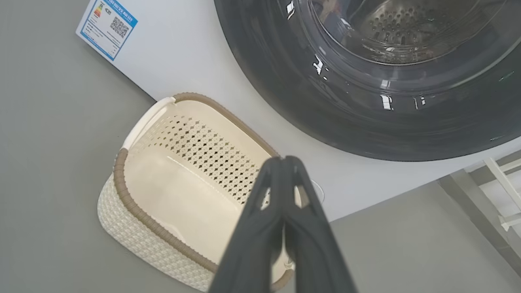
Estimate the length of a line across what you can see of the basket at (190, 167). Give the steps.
Real size ≈ 21.9 cm
Endpoints: (143, 259), (221, 107)
Apparent size = √((221 − 143)² + (259 − 107)²) = 171 px
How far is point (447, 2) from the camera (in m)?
0.37
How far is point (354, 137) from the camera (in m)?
0.43
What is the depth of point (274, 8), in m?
0.39
